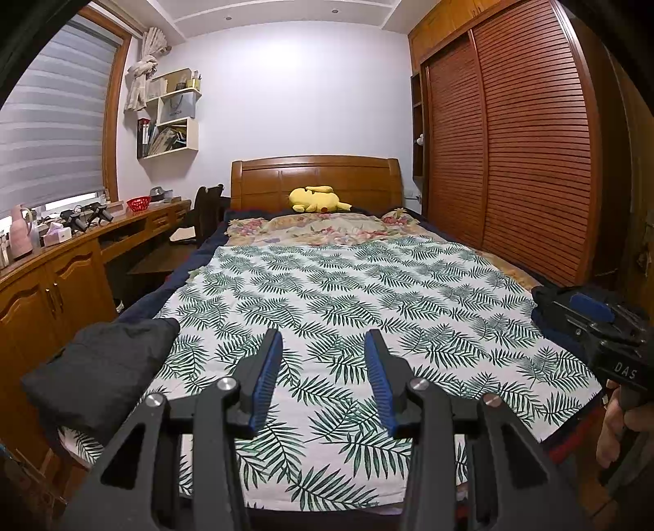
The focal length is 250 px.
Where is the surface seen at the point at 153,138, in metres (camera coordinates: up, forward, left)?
(1.184, 1.609, 1.530)

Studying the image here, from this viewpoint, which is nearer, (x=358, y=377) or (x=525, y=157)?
(x=358, y=377)

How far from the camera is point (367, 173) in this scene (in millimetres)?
2081

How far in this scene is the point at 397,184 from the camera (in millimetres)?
2143

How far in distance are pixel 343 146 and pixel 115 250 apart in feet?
6.453

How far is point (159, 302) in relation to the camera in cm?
69.8

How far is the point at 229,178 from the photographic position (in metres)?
2.042

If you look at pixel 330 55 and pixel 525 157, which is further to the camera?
pixel 330 55

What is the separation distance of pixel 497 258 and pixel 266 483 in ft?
3.512

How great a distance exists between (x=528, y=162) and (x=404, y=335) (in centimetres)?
98.9

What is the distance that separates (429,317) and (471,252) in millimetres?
509

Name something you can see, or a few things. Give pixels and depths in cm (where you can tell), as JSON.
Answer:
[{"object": "bed", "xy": [327, 286], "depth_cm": 85.1}, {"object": "yellow plush toy", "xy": [314, 200], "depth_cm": 186.9}, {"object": "folded black garment", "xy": [102, 367]}, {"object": "wooden headboard", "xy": [314, 175], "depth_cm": 203.2}]

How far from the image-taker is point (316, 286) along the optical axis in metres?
0.843

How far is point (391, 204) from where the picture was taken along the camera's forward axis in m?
2.142

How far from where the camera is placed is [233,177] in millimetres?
1972

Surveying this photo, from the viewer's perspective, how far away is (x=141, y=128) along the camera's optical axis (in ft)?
4.939

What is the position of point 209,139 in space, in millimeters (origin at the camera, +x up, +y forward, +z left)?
(1196, 1886, 1048)

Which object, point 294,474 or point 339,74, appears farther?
point 339,74
